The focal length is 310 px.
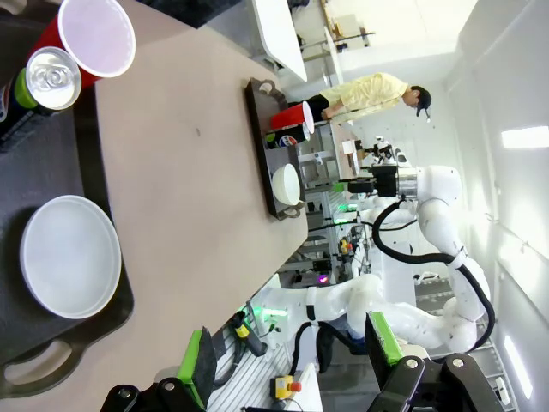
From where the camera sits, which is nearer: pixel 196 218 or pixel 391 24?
pixel 196 218

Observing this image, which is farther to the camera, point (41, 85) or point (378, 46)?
point (378, 46)

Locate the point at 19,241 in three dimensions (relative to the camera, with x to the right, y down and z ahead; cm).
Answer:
(-24.8, 2.9, 24.0)

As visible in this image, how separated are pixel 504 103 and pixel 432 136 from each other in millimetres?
1489

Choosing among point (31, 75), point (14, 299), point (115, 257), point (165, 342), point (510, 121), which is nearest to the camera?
point (31, 75)

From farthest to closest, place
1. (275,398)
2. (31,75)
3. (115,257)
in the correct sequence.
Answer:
(275,398) > (115,257) > (31,75)

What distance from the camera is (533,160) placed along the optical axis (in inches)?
92.11

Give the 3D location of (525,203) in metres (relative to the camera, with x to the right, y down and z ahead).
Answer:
(2.836, -0.098, 2.585)

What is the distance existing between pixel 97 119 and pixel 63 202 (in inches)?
4.46

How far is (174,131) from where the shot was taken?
1.741 ft

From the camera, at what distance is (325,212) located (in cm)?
235.2

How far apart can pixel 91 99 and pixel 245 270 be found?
503mm

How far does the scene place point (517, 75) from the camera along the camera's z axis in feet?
7.501

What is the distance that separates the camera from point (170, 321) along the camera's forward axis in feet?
1.519

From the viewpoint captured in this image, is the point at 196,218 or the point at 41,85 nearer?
the point at 41,85

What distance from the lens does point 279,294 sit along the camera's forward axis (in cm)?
100.8

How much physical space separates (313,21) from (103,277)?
4366mm

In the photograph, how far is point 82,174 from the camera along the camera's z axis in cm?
32.5

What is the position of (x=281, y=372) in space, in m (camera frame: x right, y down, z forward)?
(0.058, 0.648, 1.155)

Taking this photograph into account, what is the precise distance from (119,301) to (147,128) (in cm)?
27.4

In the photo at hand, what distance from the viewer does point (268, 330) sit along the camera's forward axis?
3.213 ft

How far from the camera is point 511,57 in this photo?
2.299 metres

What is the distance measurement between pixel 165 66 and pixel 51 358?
0.502 m
